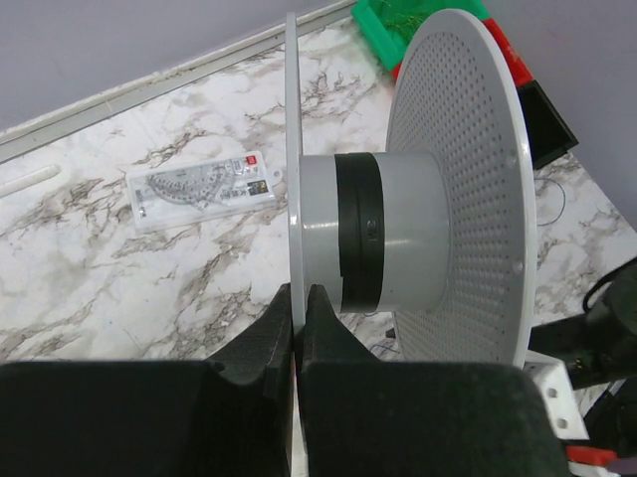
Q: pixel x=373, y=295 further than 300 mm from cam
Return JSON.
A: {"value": false}
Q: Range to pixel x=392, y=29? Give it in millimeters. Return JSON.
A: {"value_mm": 657}
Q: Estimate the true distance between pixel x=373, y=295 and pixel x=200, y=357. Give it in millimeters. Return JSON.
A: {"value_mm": 341}
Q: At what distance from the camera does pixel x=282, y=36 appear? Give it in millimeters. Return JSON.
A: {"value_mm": 605}
